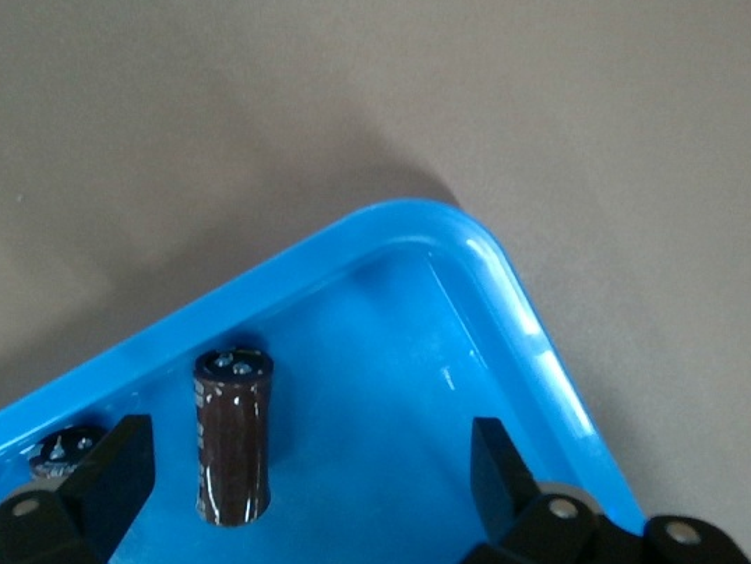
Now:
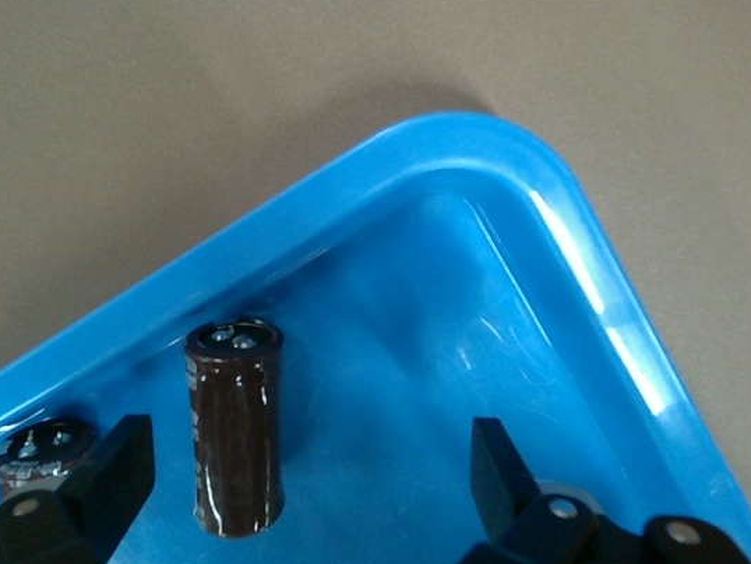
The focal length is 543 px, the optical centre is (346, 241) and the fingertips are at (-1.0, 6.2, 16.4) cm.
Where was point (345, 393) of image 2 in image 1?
[324, 410]
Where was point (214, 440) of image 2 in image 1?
[216, 447]
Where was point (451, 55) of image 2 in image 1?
[416, 141]
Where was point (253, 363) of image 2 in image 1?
[249, 387]
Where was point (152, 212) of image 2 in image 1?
[167, 260]
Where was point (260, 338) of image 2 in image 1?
[254, 364]
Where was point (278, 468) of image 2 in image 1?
[266, 470]
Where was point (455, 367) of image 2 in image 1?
[414, 391]
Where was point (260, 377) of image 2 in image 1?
[254, 397]
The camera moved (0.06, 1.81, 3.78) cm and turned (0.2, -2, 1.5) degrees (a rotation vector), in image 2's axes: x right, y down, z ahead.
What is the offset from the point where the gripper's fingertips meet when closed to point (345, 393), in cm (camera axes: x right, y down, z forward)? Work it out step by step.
Match in image 1: (324, 410)
Lens distortion: small
Without the rotation = (324, 410) rotated by (-0.2, 2, -1.5) degrees = (347, 412)
Shift in y = 412 - 393 = 19 px
Pixels from centre = 412 - 241 = 171 px
Depth = (focal length * move down - pixels from centre * move ahead) / shift = (543 * 1.81 - 171 * 3.78) / 19 = (982.83 - 646.38) / 19 = 336.45 / 19 = 17.7 cm
Right of the camera = (x - centre x) * depth / focal length = (345 - 346) * 17.7 / 543 = 0.0 cm
Down from the camera = (y - centre y) * depth / focal length = (393 - 241) * 17.7 / 543 = 5.0 cm
Offset = (right, down, depth) - fingertips = (0.0, 5.0, 17.7) - (-1.0, 6.2, 16.4) = (1.0, -1.2, 1.3) cm
Would closing now pinch that exact spot? maybe
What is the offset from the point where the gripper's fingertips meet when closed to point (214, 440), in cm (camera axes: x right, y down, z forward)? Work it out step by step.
Match in image 1: (216, 447)
Lens distortion: small
Without the rotation = (216, 447) rotated by (-0.2, 2, -1.5) degrees = (241, 451)
Shift in x = 241 - 214 = 27 px
Pixels from centre = 241 - 346 = -105 px
Depth = (focal length * move right - pixels from centre * move ahead) / shift = (543 * 0.06 - (-105) * 3.78) / 27 = (32.58 - (-396.9)) / 27 = 429.48 / 27 = 15.9 cm
Right of the camera = (x - centre x) * depth / focal length = (214 - 346) * 15.9 / 543 = -3.9 cm
Down from the camera = (y - centre y) * depth / focal length = (440 - 241) * 15.9 / 543 = 5.8 cm
Offset = (right, down, depth) - fingertips = (-3.9, 5.8, 15.9) - (-1.0, 6.2, 16.4) = (-2.9, -0.4, -0.5) cm
Would closing now pinch that exact spot? maybe
